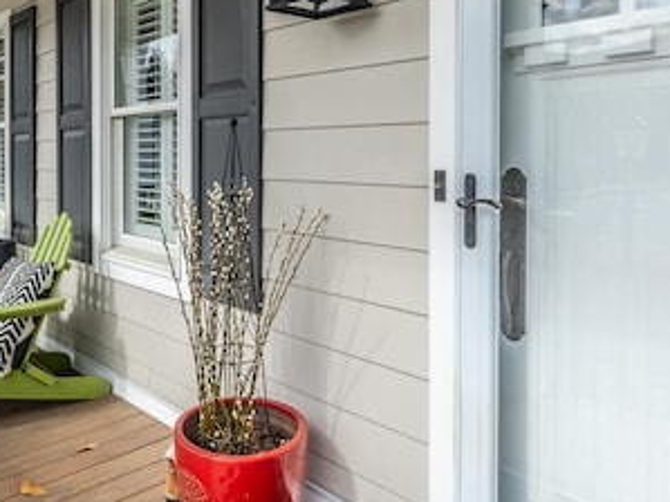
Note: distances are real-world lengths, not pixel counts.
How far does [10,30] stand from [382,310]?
350 centimetres

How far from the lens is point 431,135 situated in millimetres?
1846

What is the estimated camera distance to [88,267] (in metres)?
3.44

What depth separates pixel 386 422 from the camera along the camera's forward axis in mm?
2106

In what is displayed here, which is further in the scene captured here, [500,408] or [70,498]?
[70,498]

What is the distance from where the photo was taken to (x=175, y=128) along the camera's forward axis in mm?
2935

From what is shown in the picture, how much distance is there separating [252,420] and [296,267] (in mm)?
517

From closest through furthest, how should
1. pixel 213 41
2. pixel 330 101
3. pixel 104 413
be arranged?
pixel 330 101 → pixel 213 41 → pixel 104 413

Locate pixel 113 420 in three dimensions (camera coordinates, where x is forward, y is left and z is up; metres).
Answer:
(3.02, 1.04, -0.78)

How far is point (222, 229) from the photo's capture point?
2294 millimetres

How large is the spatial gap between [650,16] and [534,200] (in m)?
0.50

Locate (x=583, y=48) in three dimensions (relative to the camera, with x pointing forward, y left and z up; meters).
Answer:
(1.61, -0.60, 0.50)

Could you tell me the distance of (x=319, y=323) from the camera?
2260 millimetres

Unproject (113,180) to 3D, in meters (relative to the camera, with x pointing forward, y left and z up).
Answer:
(3.33, 1.19, 0.38)

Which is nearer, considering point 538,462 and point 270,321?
point 538,462

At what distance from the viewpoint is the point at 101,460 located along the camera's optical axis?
264cm

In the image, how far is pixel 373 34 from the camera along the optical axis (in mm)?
1961

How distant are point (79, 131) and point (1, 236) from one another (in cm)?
150

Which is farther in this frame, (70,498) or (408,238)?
(70,498)

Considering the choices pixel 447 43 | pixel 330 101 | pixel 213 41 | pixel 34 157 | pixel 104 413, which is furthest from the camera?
pixel 34 157

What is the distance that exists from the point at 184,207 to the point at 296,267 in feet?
1.74

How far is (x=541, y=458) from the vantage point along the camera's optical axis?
1852 mm

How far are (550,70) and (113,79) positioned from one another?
235 centimetres
